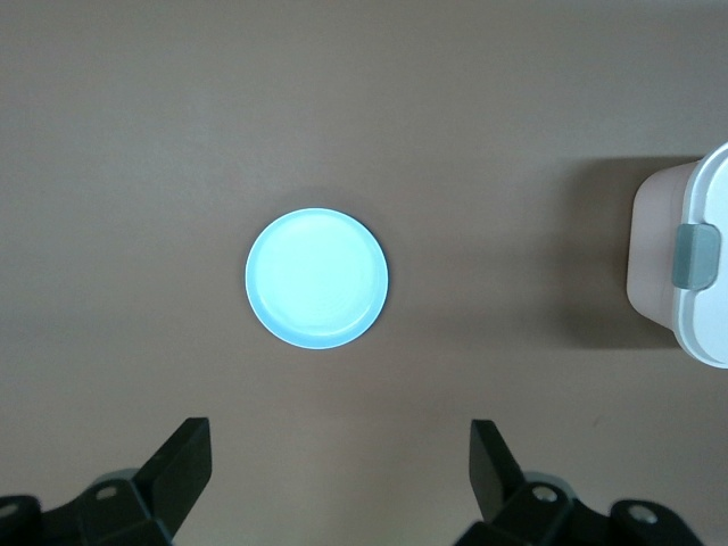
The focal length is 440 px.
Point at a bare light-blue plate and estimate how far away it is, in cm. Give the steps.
Position in the image: (316, 276)
Edges: (245, 278), (388, 278)
Size in the image = 388 - 245 = 143 px
Physical size ≈ 18.7 cm
Distance from the camera = focal length * physical size / size in the image = 440 * 18.7 / 143 = 57.5 cm
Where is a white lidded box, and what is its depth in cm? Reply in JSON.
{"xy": [681, 262], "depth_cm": 43.9}
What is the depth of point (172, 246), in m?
0.582
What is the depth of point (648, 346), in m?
0.608
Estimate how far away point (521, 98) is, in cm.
55.6
